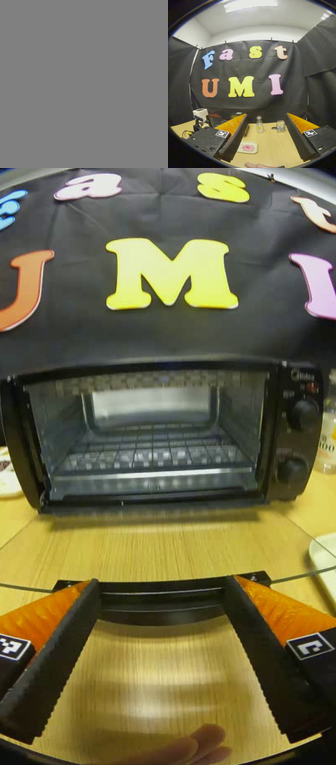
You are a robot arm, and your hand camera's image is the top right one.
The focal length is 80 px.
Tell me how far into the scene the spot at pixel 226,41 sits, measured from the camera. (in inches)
It's 47.5 in away.
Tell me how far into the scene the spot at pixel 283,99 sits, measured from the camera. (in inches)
It's 35.3 in away.
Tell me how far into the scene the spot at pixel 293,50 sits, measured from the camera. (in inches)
It's 38.9 in away.
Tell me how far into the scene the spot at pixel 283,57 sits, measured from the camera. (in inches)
It's 38.8 in away.
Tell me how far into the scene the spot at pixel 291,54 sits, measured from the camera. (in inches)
It's 38.0 in away.
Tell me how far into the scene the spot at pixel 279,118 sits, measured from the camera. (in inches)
It's 33.8 in away.
